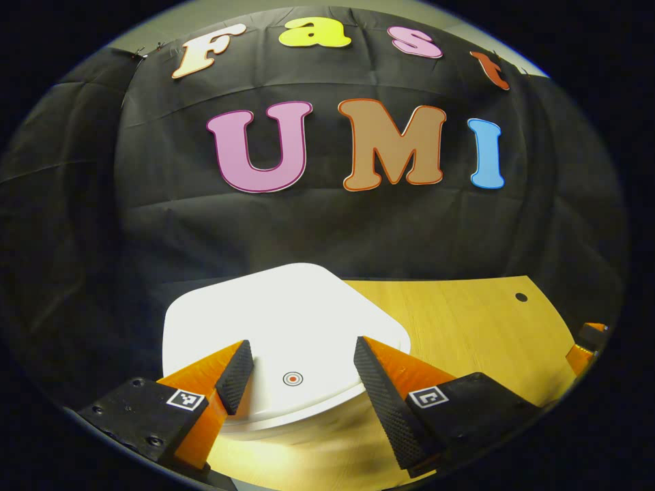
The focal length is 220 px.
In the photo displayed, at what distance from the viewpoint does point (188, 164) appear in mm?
536

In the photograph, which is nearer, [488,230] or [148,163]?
[148,163]

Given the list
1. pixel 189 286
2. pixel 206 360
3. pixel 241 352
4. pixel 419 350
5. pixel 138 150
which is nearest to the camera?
pixel 206 360

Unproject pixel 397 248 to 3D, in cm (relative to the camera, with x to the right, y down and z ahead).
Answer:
(23.1, 1.1, 68.5)

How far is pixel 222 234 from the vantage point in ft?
2.152

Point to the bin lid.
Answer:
(284, 320)

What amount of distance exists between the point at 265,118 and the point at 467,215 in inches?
27.73

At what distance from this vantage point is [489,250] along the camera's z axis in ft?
2.196

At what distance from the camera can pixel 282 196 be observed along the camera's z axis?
0.600 m

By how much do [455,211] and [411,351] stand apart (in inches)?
19.50

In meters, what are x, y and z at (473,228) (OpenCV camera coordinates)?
(0.518, -0.067, 0.634)

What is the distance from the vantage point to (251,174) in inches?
22.22

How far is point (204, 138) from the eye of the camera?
1.648 feet

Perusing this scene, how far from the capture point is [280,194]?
1.953ft

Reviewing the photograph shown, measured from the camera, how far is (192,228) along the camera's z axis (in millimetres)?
633

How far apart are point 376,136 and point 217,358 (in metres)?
0.600

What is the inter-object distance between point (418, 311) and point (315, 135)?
0.600 meters

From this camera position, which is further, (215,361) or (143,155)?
(143,155)
